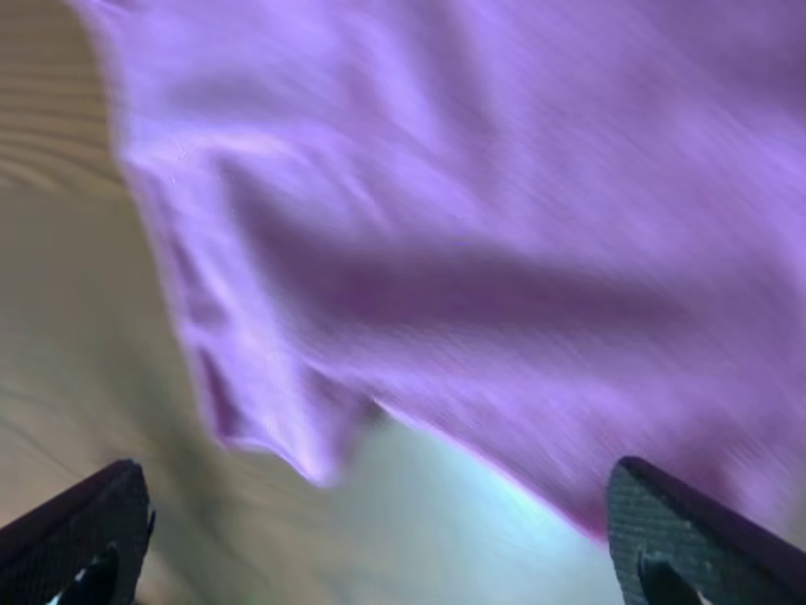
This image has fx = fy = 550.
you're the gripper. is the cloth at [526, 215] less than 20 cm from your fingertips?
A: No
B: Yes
B
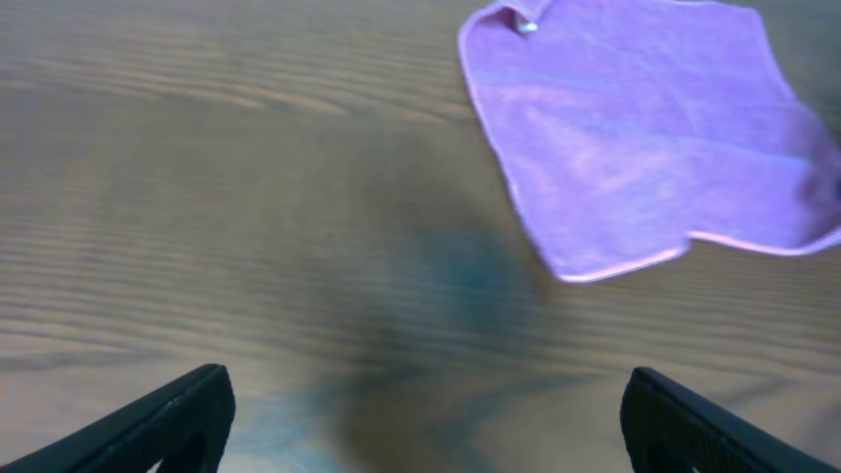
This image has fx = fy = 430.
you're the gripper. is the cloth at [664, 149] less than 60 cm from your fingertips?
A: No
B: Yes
B
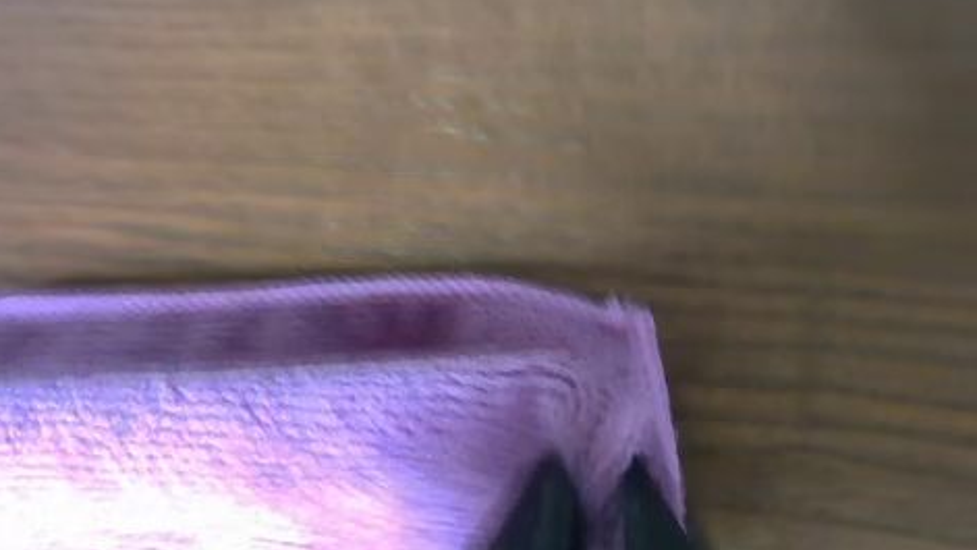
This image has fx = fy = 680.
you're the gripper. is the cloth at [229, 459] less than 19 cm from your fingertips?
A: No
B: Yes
B
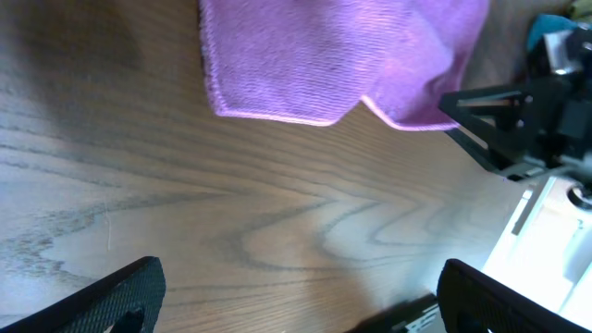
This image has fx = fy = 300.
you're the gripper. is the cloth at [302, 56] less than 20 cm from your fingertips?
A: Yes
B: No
A
